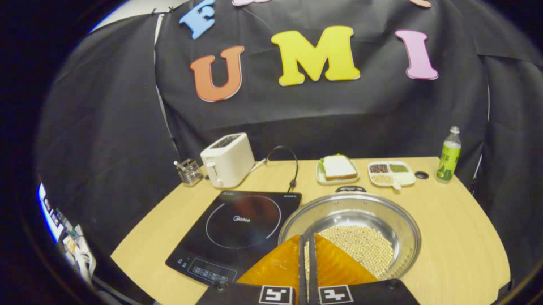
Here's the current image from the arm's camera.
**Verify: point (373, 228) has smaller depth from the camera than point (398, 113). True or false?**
true

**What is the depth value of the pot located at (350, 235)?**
approximately 34.5 cm

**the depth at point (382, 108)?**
approximately 70.3 cm

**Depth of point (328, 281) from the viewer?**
approximately 7.1 cm

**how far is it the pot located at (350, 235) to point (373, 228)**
approximately 5.7 cm

